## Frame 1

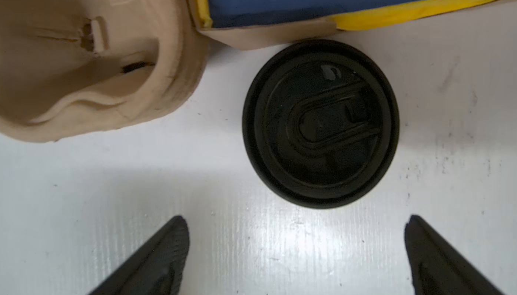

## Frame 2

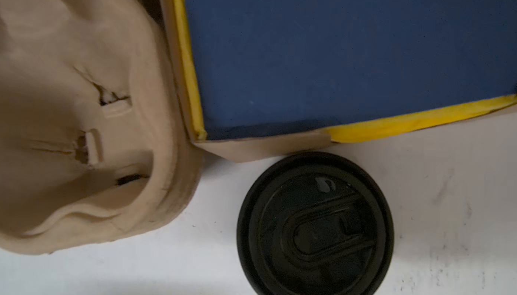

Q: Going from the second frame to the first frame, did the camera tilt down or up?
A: down
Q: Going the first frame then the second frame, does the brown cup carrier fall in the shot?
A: yes
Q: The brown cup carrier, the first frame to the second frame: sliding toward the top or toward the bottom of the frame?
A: toward the bottom
